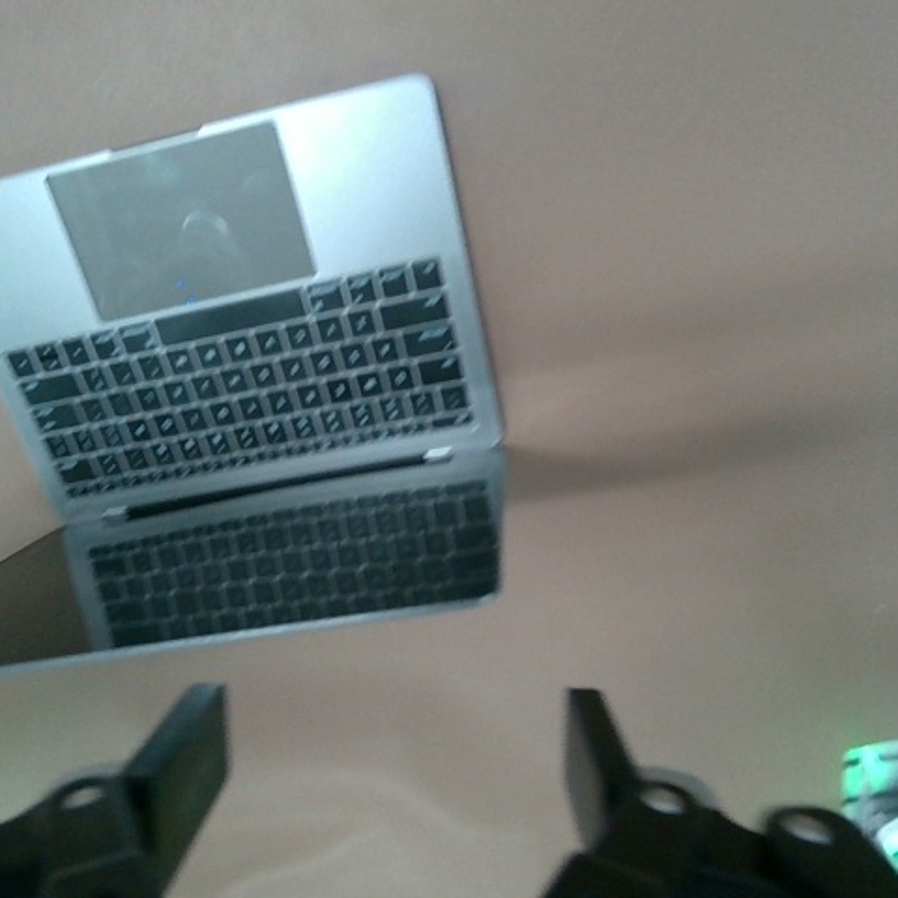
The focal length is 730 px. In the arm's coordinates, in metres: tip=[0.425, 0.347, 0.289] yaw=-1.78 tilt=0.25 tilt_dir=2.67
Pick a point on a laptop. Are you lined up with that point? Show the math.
Laptop: pixel (221, 317)
Where the gripper would land: (455, 380)
Gap right in the picture ≈ -0.137 m
Gap up in the picture ≈ 0.039 m
Picture right, in the arm's axes = (cos(yaw), sin(yaw)) = (cos(-1.78), sin(-1.78)) = (-0.208, -0.978)
Picture up, in the arm's axes = (-sin(yaw), cos(yaw)) = (0.978, -0.208)
Move = gap right * picture right + gap up * picture up = -0.137 * (-0.208, -0.978) + 0.039 * (0.978, -0.208) = (0.067, 0.126) m
New position = tip + move = (0.425, 0.347) + (0.067, 0.126) = (0.492, 0.473) m
Distance to move = sqrt(0.067^2 + 0.126^2) = 0.143 m
Lined up (within 0.02 m)? 0.143 >= 0.02, so no
